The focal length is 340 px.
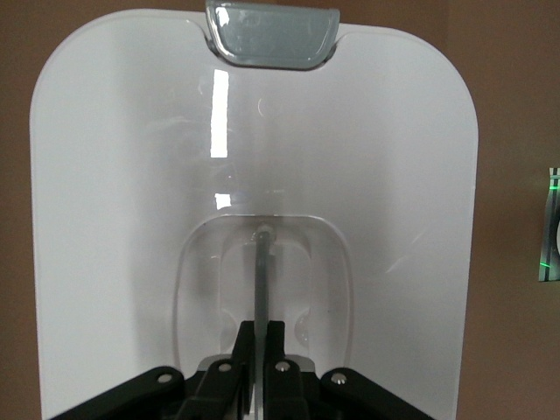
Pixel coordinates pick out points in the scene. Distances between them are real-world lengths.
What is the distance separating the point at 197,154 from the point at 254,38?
64mm

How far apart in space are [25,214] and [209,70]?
350 millimetres

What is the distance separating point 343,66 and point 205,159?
0.085m

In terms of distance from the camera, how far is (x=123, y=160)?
17.3 cm

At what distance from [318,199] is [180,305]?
97 millimetres

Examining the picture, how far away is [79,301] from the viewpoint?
17.0 centimetres

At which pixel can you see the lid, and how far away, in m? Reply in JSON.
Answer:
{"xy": [122, 220], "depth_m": 0.177}

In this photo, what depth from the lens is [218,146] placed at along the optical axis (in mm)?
178

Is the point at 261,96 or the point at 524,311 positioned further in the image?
the point at 524,311

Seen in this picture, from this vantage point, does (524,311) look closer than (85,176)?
No

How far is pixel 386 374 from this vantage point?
189mm

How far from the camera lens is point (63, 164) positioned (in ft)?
0.534

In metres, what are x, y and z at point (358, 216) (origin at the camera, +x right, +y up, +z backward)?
(0.041, -0.002, -0.185)

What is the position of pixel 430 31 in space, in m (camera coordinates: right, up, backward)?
(0.199, 0.247, -0.455)

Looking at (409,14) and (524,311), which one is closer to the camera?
(409,14)

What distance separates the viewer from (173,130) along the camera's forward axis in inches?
6.90

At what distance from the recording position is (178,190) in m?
0.181

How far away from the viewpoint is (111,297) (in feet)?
0.581
